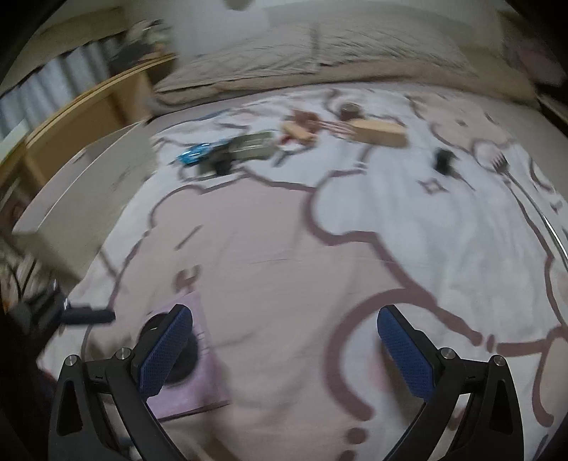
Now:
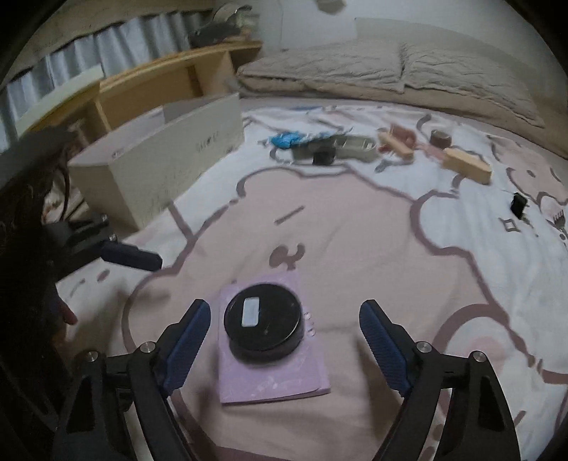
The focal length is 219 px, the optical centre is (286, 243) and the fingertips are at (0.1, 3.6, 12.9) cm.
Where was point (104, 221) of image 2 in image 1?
[54, 288]
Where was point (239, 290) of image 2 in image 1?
[147, 320]
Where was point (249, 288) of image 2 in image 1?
[154, 317]
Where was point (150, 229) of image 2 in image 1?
[87, 277]
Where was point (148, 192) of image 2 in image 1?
[79, 243]
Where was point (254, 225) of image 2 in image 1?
[161, 254]
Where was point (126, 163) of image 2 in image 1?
[53, 224]
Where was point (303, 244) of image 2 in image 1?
[200, 264]
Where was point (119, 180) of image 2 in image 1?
[51, 240]
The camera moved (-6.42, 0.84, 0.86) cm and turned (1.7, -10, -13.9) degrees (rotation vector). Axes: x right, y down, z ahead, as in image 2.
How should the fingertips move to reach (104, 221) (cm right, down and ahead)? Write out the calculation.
Match in image 1: (54, 288)
Lens distortion: too large to triangulate
Estimated depth: about 14.5 cm
Right of the camera: about -16.4 cm
Down from the camera: about -2.0 cm
From the fingertips = (right, down, depth) - fingertips = (-16.4, -2.0, 14.5) - (0.1, 3.6, 12.9) = (-16.5, -5.6, 1.6) cm
Between the fingers? no
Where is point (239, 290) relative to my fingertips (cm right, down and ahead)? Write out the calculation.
Match in image 1: (147, 320)
Lens distortion: too large to triangulate
Estimated depth: about 16.5 cm
Right of the camera: about -3.7 cm
Down from the camera: about 3.6 cm
From the fingertips = (right, down, depth) - fingertips = (-3.7, 3.6, 16.5) - (0.1, 3.6, 12.9) = (-3.8, 0.0, 3.6) cm
Between the fingers? no
